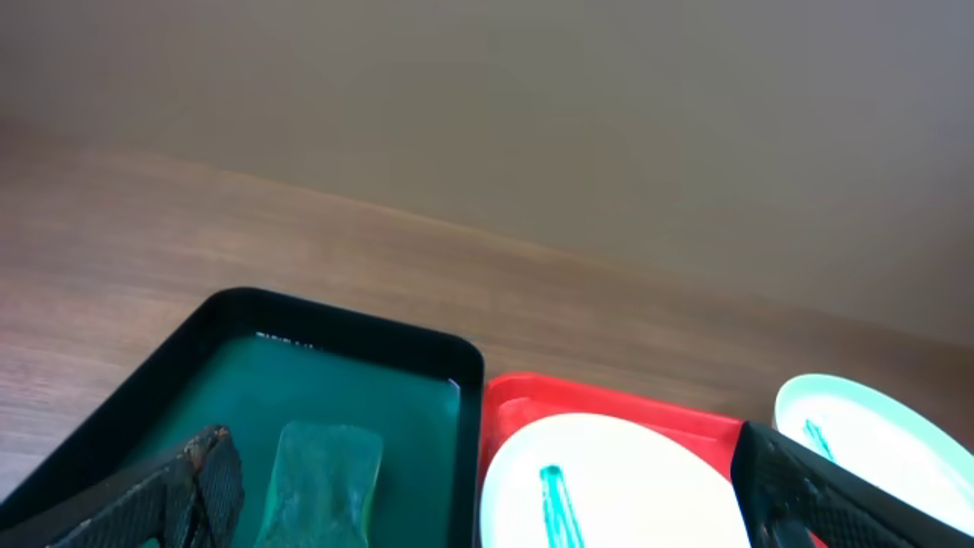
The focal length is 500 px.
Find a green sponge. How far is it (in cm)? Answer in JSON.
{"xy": [329, 455], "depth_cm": 25.1}
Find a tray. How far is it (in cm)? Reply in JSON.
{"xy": [276, 358], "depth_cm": 33.5}
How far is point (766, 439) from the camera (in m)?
0.086
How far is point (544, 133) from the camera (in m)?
0.559
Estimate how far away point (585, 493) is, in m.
0.306
